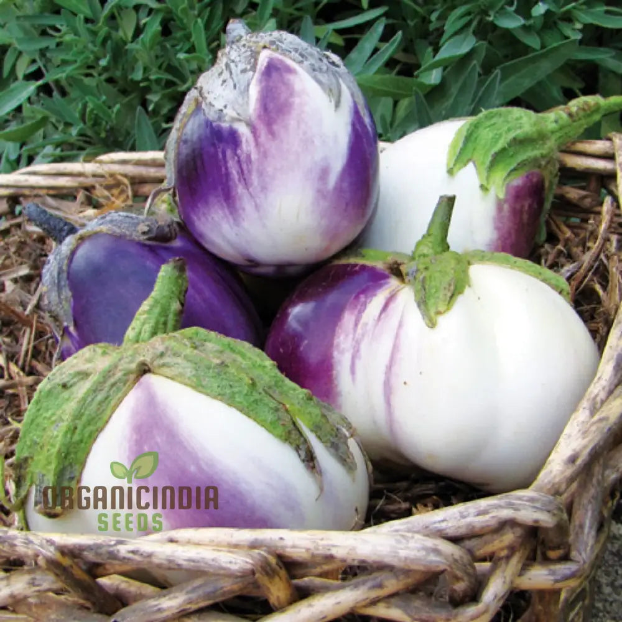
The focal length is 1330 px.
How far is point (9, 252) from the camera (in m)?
0.627
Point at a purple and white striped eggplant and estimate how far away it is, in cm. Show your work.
Pixel: (183, 436)
Endpoints: (24, 421), (362, 453)
Apparent span = √((362 − 24)² + (453 − 421)²) = 340 px
True span ≈ 10.1 cm
Depth = focal length × true span ÷ apparent span = 1330 × 10.1 ÷ 340 = 39.5 cm
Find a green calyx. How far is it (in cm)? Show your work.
Pixel: (171, 359)
Endpoints: (27, 412), (336, 412)
Apparent span = 336 − 27 = 309 px
True span ≈ 9.3 cm
Depth = focal length × true span ÷ apparent span = 1330 × 9.3 ÷ 309 = 40.0 cm
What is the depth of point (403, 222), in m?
0.510
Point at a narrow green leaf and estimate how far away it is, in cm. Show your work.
Pixel: (532, 69)
Endpoints: (497, 92), (576, 41)
Apparent span = √((576 − 497)² + (92 − 41)²) = 94 px
True span ≈ 4.7 cm
Depth = focal length × true span ÷ apparent span = 1330 × 4.7 ÷ 94 = 66.5 cm
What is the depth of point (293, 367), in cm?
46.2
